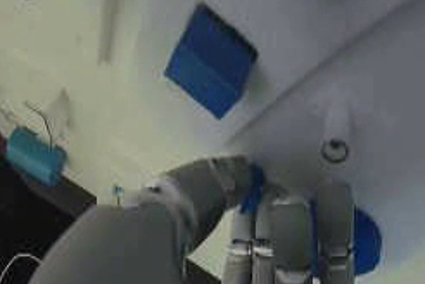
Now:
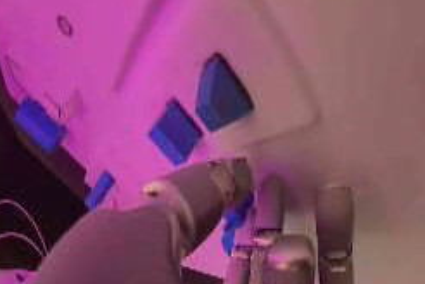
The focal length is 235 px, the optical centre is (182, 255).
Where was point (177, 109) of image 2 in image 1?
[209, 19]
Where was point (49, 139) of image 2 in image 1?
[46, 169]
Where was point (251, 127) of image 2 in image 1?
[346, 7]
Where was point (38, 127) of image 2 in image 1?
[31, 156]
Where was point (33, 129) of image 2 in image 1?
[26, 160]
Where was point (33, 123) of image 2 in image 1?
[25, 154]
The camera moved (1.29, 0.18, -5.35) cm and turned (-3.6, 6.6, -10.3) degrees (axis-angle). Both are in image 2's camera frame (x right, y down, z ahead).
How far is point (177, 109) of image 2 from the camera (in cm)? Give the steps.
In image 1: (209, 19)
Lens distortion: too large to triangulate
Depth: about 10.3 cm
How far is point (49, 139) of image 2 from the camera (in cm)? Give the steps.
In image 1: (46, 169)
Lens distortion: too large to triangulate
Depth: about 22.9 cm
